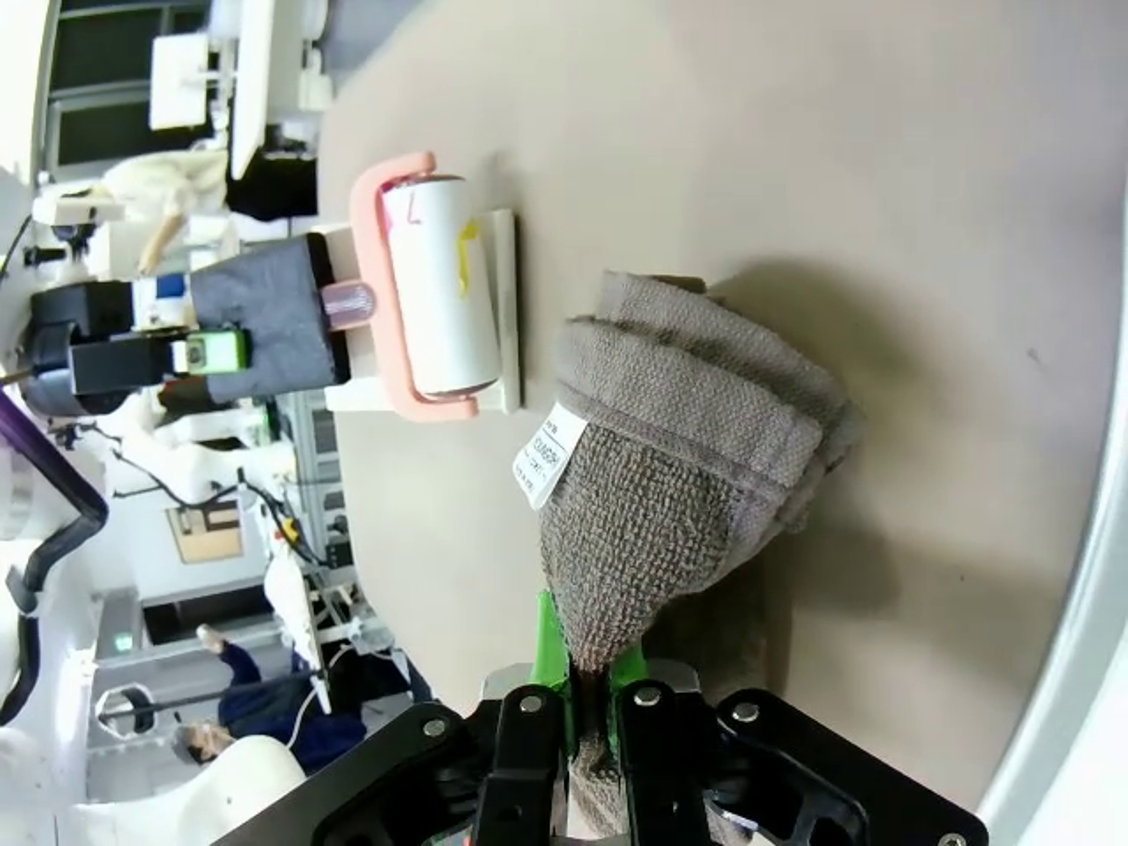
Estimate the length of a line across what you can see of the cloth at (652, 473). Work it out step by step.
Real size ≈ 7.0 cm
Opposite edges: (561, 619), (748, 322)
Size in pixels = √((748 − 561)² + (619 − 322)²) = 351 px
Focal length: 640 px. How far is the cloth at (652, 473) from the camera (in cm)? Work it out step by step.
Distance from the camera = focal length × real size / size in pixels = 640 × 7.0 / 351 = 12.8 cm
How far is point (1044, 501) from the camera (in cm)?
12.8
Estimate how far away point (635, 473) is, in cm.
11.9
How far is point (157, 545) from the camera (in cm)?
432.3
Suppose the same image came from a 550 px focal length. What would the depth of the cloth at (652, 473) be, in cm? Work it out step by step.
Distance from the camera = focal length × real size / size in pixels = 550 × 7.0 / 351 = 11.0 cm
